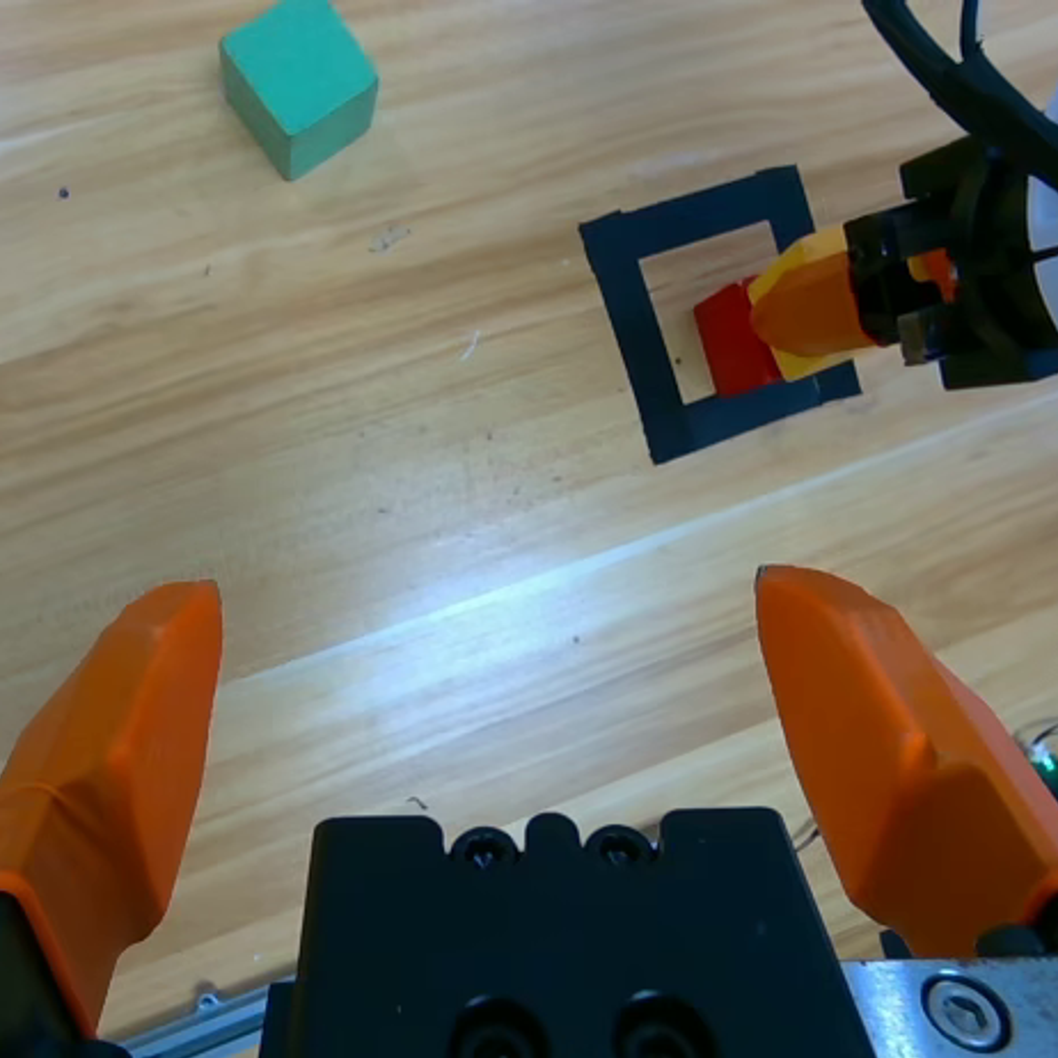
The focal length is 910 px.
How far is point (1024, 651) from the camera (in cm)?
40.3
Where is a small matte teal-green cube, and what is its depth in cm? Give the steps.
Position in the image: (296, 69)
Edges: (243, 119), (357, 43)
Span in pixels = sqrt((357 - 243)^2 + (119 - 43)^2) = 137 px
Physical span ≈ 5.0 cm
Distance = focal length * physical span / span in pixels = 910 * 5.0 / 137 = 33.2 cm
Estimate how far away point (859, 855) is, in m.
0.105
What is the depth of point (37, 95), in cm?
33.1
